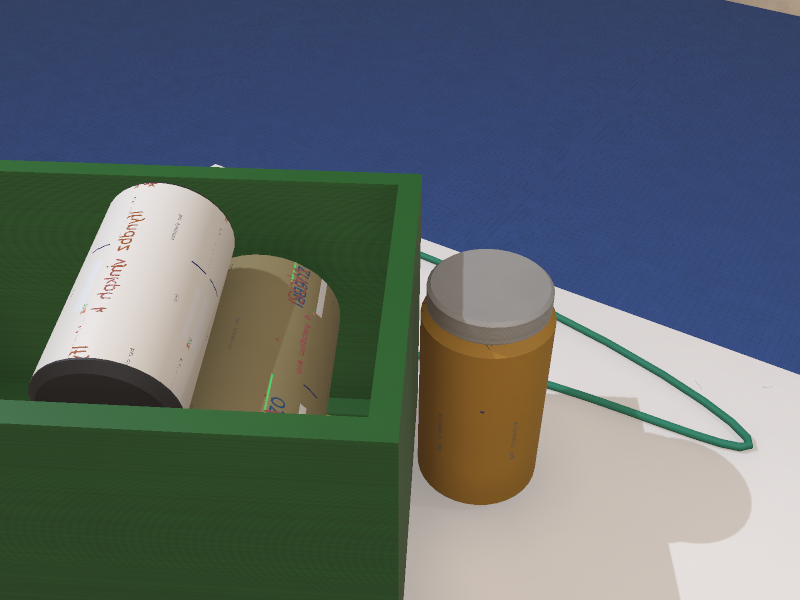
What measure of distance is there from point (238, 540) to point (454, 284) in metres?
0.167

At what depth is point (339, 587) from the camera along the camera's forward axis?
0.382 metres

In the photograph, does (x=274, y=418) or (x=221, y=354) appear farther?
(x=221, y=354)

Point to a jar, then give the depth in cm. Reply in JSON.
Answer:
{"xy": [483, 373], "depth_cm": 43.5}

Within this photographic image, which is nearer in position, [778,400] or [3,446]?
[3,446]

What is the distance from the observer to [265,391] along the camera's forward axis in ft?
1.326

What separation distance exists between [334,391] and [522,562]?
0.169 meters

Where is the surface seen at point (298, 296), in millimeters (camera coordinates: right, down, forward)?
(-54, -2, 457)

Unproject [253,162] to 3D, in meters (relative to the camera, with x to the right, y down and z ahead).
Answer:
(-0.405, -0.380, 2.357)

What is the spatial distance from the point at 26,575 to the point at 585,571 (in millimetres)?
287

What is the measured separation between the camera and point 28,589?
0.400m

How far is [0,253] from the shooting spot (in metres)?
0.515

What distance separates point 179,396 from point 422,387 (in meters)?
0.157

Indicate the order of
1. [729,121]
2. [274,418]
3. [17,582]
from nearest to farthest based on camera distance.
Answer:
1. [274,418]
2. [17,582]
3. [729,121]

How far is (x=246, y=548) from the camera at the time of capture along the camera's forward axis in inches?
14.49

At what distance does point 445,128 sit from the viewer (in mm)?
2517

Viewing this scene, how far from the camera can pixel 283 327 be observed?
0.436 meters

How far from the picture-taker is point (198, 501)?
0.350m
